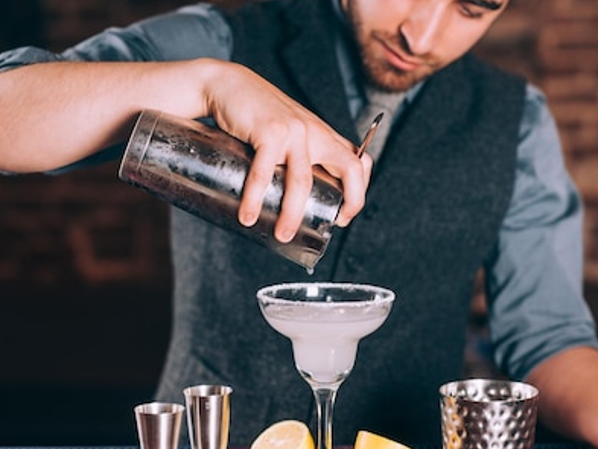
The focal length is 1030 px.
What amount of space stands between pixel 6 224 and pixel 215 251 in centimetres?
214

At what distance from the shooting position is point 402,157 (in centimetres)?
182

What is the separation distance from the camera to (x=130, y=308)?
3663 mm

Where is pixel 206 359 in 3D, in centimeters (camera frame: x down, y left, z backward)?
(24, 17, -183)

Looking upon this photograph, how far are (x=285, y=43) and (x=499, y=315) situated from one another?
0.63 metres

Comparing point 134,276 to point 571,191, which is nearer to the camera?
point 571,191

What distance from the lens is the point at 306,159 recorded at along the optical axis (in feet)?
4.06

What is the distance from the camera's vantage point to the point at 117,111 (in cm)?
139

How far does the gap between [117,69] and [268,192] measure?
322mm

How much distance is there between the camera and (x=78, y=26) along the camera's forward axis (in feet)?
12.0

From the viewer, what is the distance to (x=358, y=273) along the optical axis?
1.78 m

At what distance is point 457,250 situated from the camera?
1.84 meters

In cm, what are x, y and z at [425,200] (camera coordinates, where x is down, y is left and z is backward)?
(-4, -22, -182)

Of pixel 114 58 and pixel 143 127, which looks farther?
pixel 114 58

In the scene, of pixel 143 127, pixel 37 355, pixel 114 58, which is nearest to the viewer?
pixel 143 127

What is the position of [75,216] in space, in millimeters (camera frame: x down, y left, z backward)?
(-28, 819, -3754)

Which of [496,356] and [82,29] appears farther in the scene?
[82,29]

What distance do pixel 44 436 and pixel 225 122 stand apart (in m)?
2.51

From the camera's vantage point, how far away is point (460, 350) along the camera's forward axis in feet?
6.41

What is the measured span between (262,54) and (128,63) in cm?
49

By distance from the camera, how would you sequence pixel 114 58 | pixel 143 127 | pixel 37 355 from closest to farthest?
pixel 143 127, pixel 114 58, pixel 37 355

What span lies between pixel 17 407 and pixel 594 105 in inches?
90.4

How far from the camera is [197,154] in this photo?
1.23 meters
